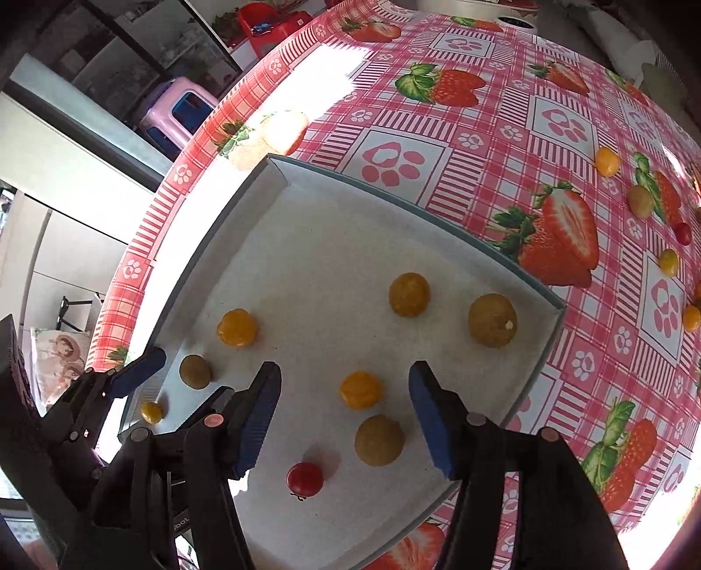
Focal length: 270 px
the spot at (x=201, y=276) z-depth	18 centimetres
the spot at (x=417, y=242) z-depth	15 centimetres
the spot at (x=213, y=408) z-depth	13 centimetres
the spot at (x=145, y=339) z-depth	20 centimetres
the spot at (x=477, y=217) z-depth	15 centimetres
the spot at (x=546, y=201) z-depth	14 centimetres
